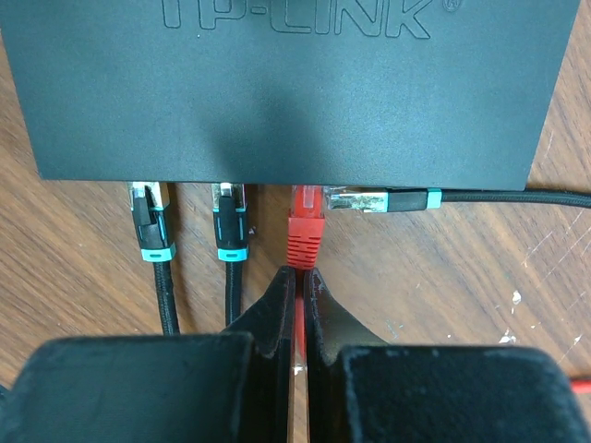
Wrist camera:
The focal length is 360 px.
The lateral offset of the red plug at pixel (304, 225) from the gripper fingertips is 0.2 centimeters to the right.
